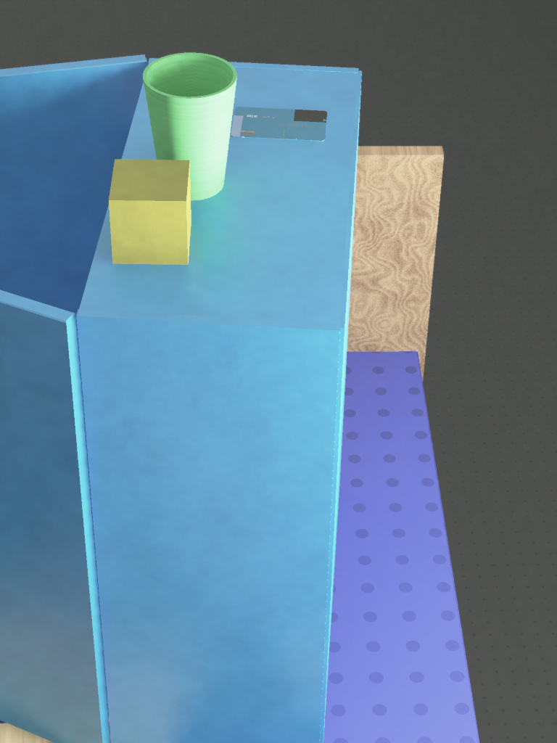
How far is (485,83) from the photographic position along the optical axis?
412.8cm

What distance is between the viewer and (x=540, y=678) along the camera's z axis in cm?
259.7

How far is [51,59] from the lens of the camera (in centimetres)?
419.3

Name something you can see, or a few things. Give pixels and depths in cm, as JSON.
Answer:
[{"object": "card", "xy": [279, 124], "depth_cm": 147.1}, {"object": "cube", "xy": [150, 212], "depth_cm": 126.5}]

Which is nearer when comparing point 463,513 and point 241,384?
point 241,384

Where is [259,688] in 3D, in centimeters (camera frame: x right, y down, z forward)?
(-1.8, 29.9, 150.6)

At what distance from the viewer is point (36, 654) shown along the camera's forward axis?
152.2 cm

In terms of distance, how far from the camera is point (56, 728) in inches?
62.36

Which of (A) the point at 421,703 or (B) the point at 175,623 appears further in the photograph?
(A) the point at 421,703

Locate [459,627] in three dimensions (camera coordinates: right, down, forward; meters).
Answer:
(0.197, 0.278, 1.734)

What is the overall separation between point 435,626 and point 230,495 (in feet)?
1.54

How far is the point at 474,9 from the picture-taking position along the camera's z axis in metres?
4.45

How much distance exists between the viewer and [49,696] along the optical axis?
1.55 metres

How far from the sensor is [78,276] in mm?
1702

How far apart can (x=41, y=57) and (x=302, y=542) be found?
305.0 cm

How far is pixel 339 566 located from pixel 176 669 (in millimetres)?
351

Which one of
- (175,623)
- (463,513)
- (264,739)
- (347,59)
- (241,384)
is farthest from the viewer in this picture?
(347,59)

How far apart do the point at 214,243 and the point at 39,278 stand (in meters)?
0.42
